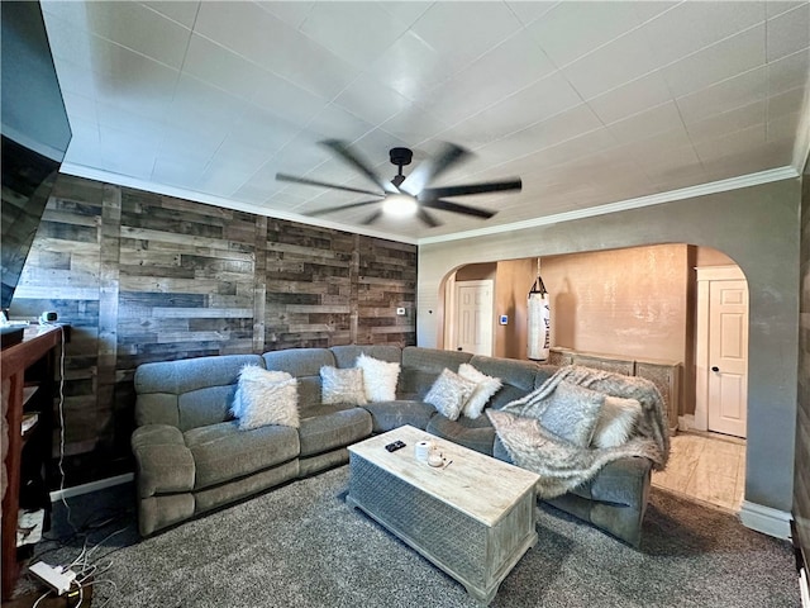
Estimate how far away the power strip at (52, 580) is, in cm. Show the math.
Endpoints: (35, 562), (69, 590)
Physical span ~ 21.3 cm
Apparent span = sqrt((69 - 35)**2 + (590 - 562)**2) = 44 px
Focal length ~ 330 px
Depth = focal length * physical span / apparent span = 330 * 21.3 / 44 = 159.8 cm
